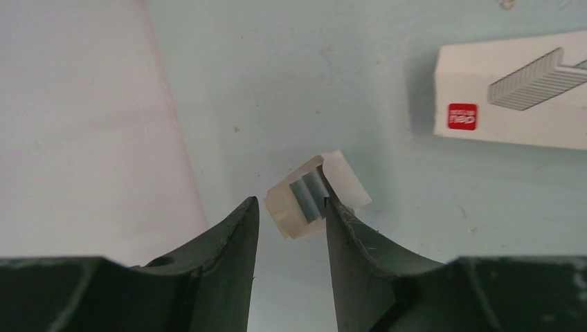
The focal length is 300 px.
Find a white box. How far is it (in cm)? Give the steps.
Pixel: (510, 82)
Endpoints: (510, 40), (510, 142)
Size in pixels = 142 - 40 = 102 px
Actual size ~ 2.8 cm
Distance = focal length * actual size / size in pixels = 300 * 2.8 / 102 = 8.2 cm
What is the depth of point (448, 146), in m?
0.115
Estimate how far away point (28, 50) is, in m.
0.202
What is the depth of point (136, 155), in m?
0.247
